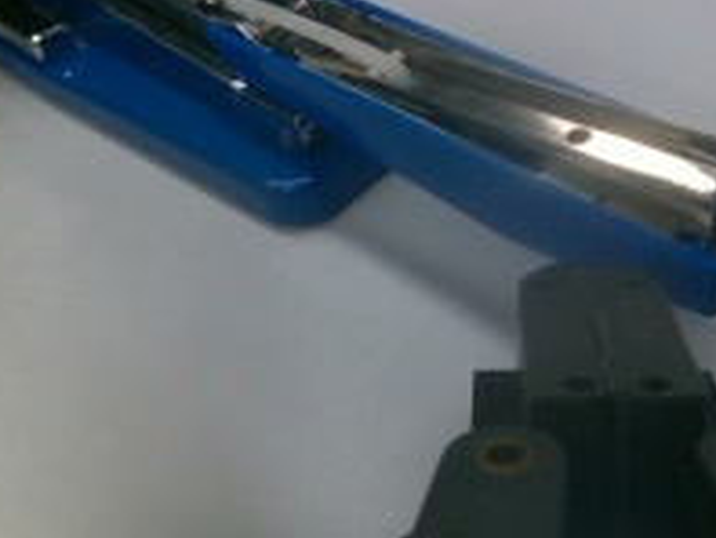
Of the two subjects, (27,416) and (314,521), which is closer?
(314,521)

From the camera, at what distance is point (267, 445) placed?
0.137m

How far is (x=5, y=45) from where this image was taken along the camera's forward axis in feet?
0.707

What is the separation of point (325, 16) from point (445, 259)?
0.177 ft

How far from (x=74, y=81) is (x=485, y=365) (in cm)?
12.3

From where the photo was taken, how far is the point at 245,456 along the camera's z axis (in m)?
0.136

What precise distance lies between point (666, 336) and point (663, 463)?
0.61 inches

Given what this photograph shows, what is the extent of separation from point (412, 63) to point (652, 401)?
9.1cm

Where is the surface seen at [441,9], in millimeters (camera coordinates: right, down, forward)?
(23, -71, 215)

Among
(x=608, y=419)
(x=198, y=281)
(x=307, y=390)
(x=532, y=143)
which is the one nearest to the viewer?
(x=608, y=419)

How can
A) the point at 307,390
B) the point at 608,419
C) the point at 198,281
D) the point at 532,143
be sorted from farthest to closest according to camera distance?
the point at 198,281
the point at 307,390
the point at 532,143
the point at 608,419

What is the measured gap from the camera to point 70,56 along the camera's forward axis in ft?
0.674

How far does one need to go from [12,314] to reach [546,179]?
0.108m

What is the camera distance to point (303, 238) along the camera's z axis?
0.547 feet

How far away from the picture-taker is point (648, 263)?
0.107m

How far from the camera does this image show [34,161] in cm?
19.8

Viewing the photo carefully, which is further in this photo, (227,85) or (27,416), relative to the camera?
(227,85)

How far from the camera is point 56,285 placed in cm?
17.1

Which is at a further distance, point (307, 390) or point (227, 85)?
point (227, 85)

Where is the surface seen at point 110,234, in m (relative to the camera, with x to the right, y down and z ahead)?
(-0.050, -0.007, 0.178)

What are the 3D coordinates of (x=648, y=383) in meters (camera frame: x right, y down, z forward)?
(0.028, 0.011, 0.073)

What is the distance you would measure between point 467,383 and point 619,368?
6.3 centimetres

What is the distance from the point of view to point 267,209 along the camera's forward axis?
16.7 cm
